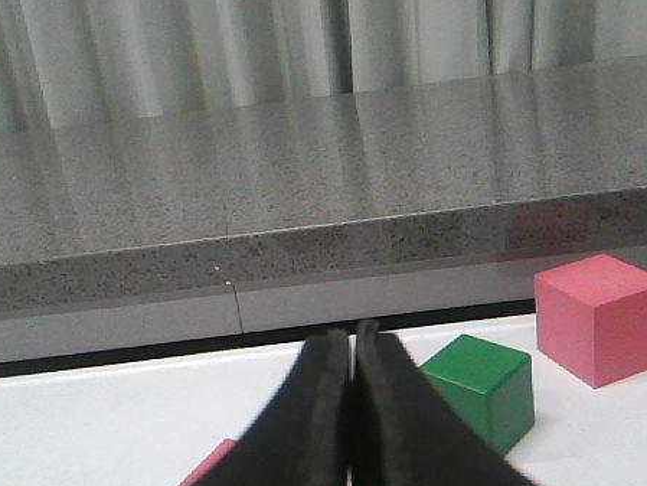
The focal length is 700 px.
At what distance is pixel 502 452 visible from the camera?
0.408 m

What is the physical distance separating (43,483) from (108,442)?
46 millimetres

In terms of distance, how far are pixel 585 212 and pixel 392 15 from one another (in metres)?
0.705

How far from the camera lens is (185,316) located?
574 millimetres

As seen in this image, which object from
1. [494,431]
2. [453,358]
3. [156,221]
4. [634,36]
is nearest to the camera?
[494,431]

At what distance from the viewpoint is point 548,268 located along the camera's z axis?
0.545m

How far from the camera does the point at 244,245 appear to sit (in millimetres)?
539

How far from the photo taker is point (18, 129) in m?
1.200

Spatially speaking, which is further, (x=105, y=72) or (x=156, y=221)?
(x=105, y=72)

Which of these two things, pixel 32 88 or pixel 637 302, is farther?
pixel 32 88

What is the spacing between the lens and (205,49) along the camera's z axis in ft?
3.817

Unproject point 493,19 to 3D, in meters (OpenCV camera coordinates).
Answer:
(0.272, -0.358, 1.114)

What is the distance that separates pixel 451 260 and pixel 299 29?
0.709 meters

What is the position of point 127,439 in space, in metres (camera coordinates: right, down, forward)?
(-0.130, 0.130, 0.484)

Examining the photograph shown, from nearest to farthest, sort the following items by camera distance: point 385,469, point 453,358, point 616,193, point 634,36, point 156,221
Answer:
1. point 385,469
2. point 453,358
3. point 616,193
4. point 156,221
5. point 634,36

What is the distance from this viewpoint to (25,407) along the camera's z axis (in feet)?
1.778

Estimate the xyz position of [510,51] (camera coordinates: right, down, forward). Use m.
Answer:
(0.301, -0.308, 1.117)

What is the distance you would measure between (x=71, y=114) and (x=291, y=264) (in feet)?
2.501

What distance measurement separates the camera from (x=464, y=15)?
3.584 feet

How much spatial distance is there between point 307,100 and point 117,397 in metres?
0.681

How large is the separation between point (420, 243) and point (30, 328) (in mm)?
316

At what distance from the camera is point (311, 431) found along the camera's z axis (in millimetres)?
87
